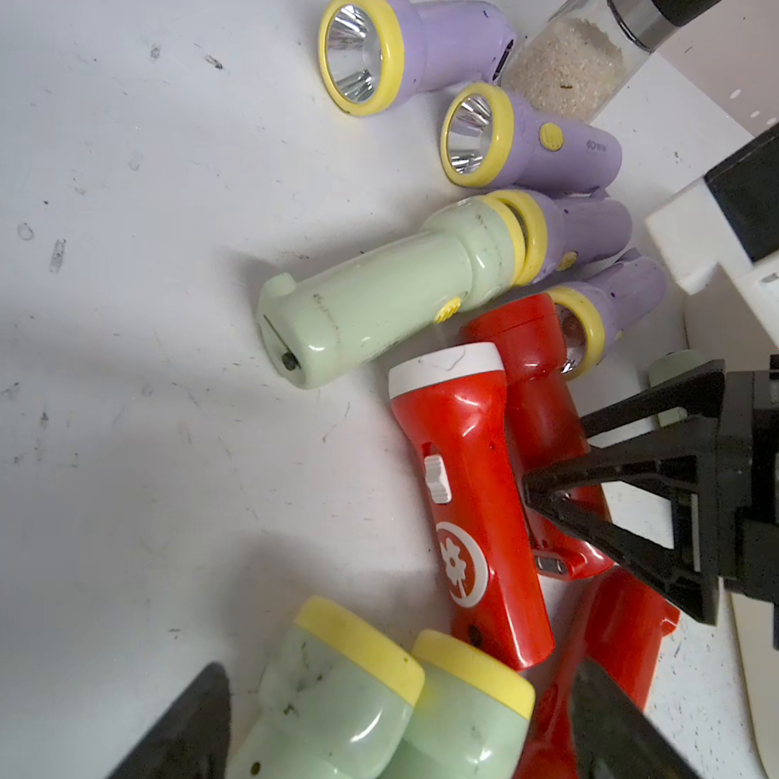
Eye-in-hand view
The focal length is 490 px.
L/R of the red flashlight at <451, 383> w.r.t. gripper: Right
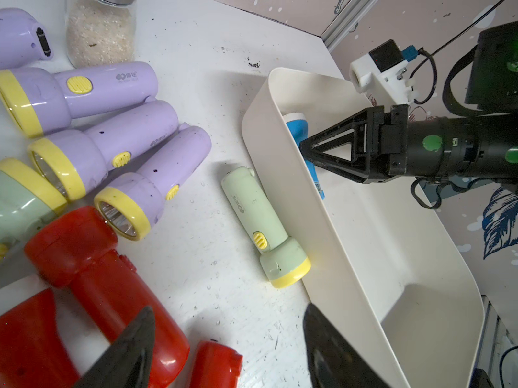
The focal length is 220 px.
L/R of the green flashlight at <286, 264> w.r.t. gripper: Right
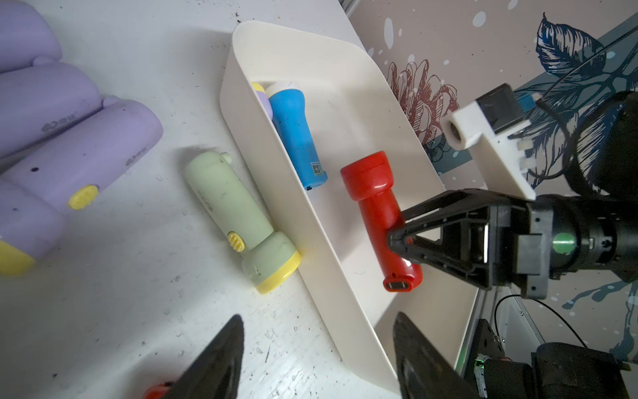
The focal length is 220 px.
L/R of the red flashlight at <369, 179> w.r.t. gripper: Right
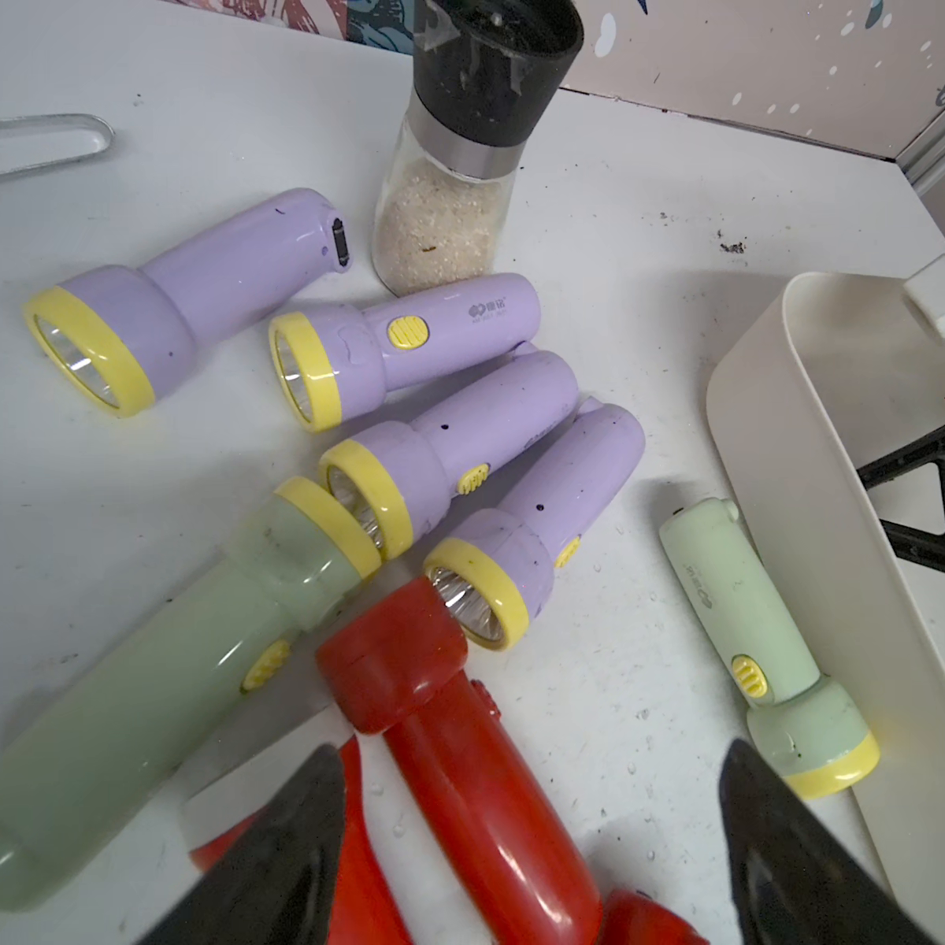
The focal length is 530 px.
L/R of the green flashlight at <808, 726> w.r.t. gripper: Right
